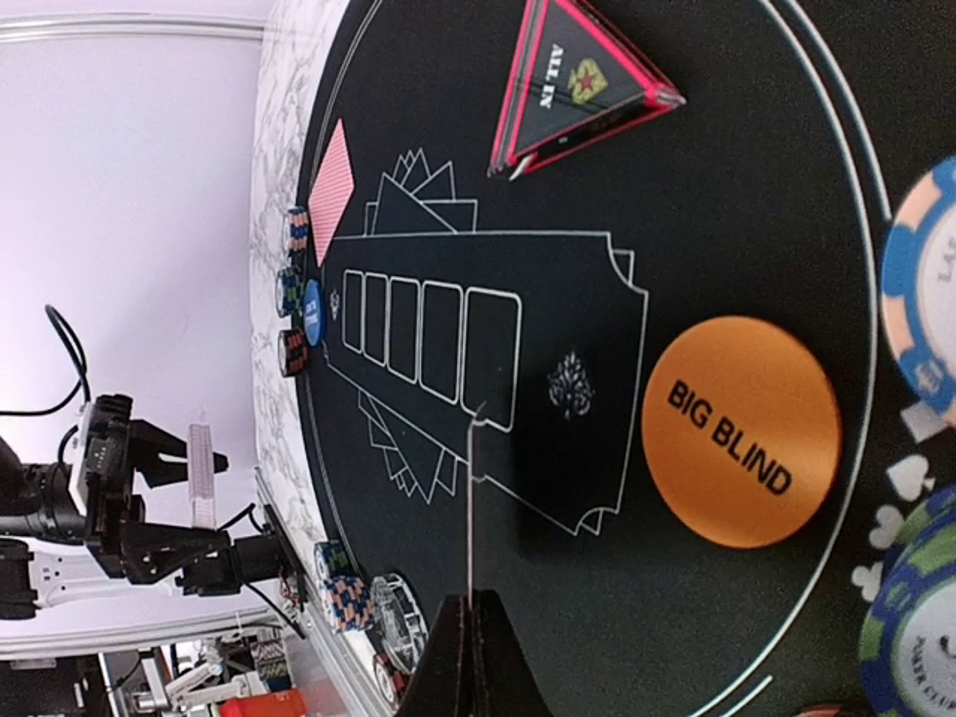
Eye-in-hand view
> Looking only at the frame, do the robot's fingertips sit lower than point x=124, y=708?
No
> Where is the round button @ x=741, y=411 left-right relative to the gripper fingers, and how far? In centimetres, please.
Right by 5.5 cm
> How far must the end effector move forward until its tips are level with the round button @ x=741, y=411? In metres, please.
0.017 m
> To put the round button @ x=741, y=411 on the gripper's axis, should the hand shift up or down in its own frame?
Up
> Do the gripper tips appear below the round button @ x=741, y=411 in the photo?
Yes
